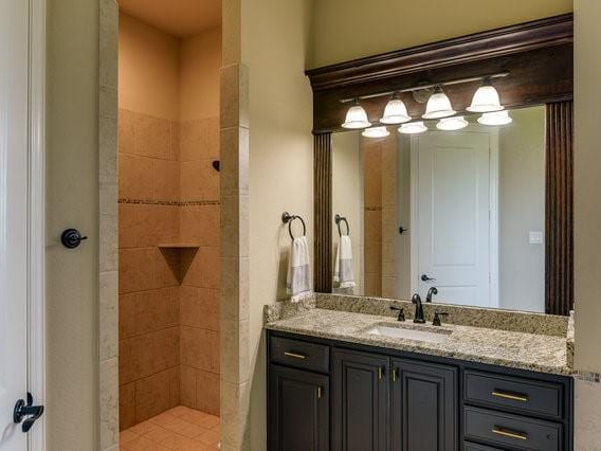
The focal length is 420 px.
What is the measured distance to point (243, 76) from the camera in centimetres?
221

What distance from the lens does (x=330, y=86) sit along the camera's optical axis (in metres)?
2.73

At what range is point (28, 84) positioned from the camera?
1.20m

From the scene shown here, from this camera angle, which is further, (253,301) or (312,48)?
(312,48)

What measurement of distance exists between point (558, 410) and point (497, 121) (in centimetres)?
144

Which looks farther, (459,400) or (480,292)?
(480,292)

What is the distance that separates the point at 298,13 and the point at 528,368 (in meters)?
2.37

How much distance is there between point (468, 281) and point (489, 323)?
0.26 metres

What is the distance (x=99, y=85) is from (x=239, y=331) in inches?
51.8

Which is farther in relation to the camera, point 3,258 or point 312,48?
point 312,48

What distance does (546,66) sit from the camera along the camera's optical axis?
211 cm

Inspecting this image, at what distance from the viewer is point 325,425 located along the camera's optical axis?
7.16 ft

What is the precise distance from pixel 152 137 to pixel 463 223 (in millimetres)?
2263

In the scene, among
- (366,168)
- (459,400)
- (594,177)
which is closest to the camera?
(594,177)

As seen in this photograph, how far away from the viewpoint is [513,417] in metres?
1.72

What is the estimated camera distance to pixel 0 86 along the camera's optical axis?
105cm

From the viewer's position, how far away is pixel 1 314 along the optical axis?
1064 millimetres

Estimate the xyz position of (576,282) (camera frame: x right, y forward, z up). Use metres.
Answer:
(1.02, 1.55, -0.21)

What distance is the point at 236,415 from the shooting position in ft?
7.24

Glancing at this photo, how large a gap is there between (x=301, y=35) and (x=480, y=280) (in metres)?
1.87

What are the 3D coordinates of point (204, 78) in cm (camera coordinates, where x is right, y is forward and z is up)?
(-73, 323, 112)

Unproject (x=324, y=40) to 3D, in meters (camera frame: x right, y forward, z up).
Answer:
(0.16, 2.81, 1.23)

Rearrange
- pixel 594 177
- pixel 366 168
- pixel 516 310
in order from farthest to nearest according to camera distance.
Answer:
pixel 366 168
pixel 516 310
pixel 594 177
